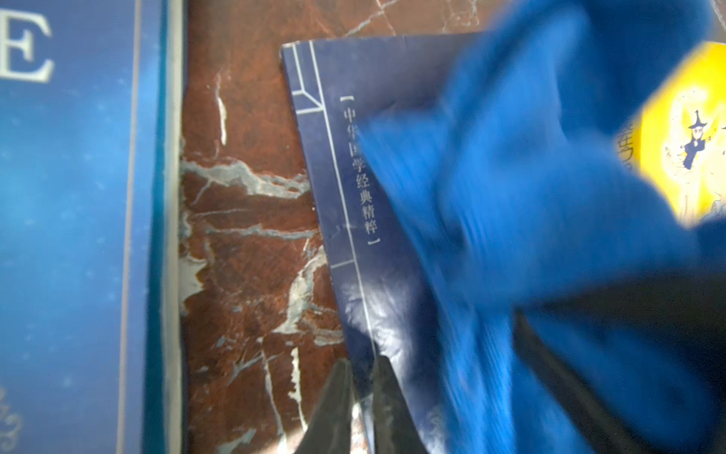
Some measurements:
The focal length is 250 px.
Operator: Along the hand's up/down axis, how far is the book at (89, 95) from the gripper's pointing line?
Robot: 8.6 centimeters up relative to the gripper axis.
Operator: Where's the book at (89, 95) relative to the claw, left or right?
Robot: Left, I think.
Operator: How much more forward travel do the fingers need to be level with the book at (89, 95)?
Robot: 1.1 centimeters from the fingertips.
